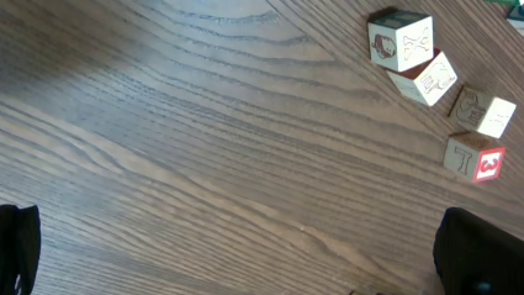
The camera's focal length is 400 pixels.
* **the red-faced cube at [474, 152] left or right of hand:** right
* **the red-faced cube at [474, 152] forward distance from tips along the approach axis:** 20.2 cm
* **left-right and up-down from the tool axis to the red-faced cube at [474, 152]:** right: 20.9 cm, down: 12.0 cm
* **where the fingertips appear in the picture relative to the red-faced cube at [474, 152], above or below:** below
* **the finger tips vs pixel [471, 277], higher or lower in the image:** higher
